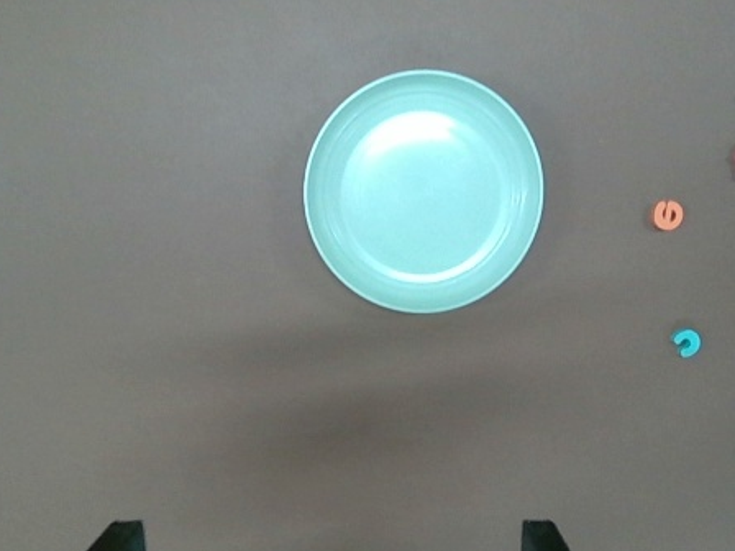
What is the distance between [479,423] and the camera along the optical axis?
0.58 metres

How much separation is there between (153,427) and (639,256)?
46.3 centimetres

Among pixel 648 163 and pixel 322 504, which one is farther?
pixel 322 504

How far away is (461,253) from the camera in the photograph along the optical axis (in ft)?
1.80

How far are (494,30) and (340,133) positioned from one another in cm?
15.4

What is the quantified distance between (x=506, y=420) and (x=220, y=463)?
0.873 ft

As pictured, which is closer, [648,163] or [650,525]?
[648,163]

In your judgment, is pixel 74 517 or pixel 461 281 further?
pixel 74 517

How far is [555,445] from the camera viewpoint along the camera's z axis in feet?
1.91

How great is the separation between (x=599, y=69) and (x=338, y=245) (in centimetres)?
26.4

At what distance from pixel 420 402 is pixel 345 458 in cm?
8.8

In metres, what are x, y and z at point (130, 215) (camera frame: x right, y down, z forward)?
(-0.203, -0.051, 0.549)

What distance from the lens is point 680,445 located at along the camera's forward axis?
58.4cm

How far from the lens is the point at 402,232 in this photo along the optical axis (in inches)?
21.50

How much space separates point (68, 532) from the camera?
592mm

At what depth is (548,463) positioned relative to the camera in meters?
0.58

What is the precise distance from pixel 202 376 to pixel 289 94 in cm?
25.8

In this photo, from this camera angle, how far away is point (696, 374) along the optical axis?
22.61 inches

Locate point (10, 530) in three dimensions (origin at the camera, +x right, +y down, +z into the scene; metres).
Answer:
(-0.336, 0.241, 0.591)

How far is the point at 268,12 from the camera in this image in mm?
525

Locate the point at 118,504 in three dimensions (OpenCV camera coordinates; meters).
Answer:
(-0.232, 0.214, 0.588)
